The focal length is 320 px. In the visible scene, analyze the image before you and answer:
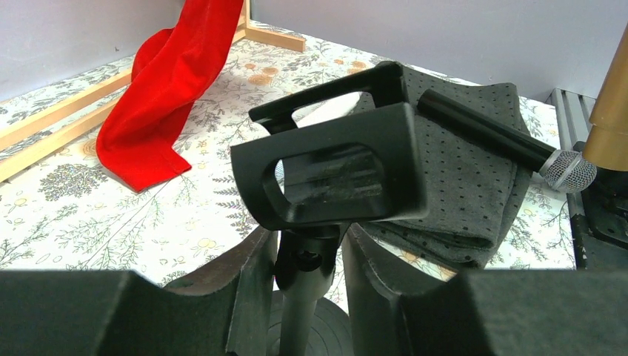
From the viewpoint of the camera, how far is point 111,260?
0.883ft

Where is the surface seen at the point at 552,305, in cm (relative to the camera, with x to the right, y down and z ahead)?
(2.4, 1.3, 3.2)

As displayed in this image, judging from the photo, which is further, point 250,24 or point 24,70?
point 250,24

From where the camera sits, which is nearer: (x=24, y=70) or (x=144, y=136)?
(x=144, y=136)

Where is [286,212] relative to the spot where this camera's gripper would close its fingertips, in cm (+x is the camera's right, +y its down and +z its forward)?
(-0.5, -1.1, -7.0)

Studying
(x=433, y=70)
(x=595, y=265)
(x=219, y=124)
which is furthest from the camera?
(x=433, y=70)

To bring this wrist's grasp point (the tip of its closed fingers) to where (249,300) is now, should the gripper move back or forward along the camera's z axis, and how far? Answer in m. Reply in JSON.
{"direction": "back", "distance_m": 0.066}

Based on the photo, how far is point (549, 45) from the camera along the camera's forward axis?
0.595 meters

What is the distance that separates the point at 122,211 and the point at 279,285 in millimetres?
257

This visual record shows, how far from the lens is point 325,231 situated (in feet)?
0.327

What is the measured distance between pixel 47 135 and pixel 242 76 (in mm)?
283

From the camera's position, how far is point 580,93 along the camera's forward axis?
61.6 centimetres

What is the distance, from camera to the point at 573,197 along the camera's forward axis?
0.391 meters

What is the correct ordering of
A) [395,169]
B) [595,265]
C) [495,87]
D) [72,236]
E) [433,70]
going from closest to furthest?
1. [395,169]
2. [72,236]
3. [595,265]
4. [495,87]
5. [433,70]

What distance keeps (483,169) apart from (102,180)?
1.420 feet

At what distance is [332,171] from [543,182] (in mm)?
439

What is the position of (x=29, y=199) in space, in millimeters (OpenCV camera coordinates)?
(-279, 18, 307)

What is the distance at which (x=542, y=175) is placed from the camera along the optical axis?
0.388 meters

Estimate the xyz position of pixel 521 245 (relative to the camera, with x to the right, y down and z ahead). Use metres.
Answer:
(0.213, 0.066, 0.326)

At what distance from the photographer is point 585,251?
325mm

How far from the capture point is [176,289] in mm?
66

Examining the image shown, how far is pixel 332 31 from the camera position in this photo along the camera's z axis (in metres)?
0.752

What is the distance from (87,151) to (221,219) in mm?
193

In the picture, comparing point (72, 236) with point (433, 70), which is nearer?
point (72, 236)

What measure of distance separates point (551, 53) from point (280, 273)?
2.377 feet

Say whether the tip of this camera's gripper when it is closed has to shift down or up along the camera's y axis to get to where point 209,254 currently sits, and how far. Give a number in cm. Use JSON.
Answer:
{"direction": "down", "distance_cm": 4.6}

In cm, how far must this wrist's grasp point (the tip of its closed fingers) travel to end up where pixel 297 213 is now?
7.0
